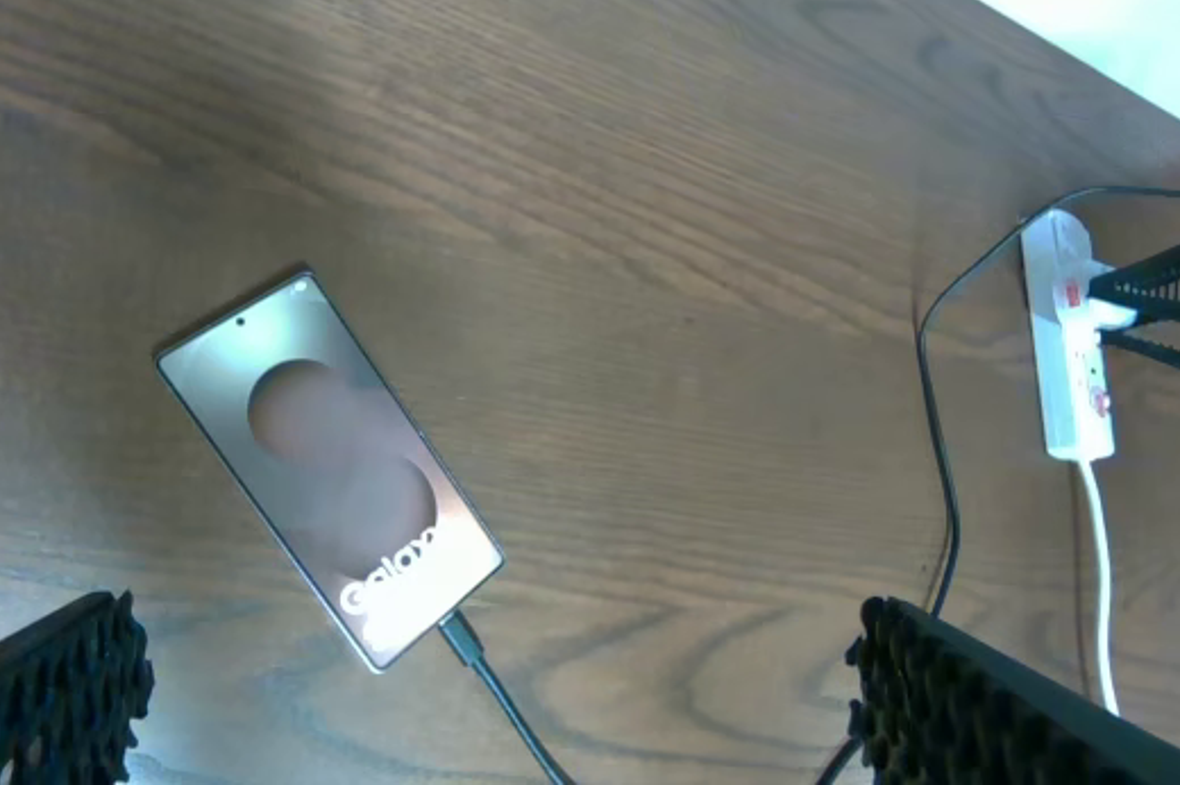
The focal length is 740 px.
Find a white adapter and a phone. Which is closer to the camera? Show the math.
White adapter: at (1060, 266), depth ≈ 59.2 cm
Phone: at (277, 386), depth ≈ 32.0 cm
Comparison: 32.0 < 59.2
Closer: phone
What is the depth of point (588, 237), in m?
0.414
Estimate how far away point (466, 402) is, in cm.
36.3
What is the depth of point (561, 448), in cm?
38.3
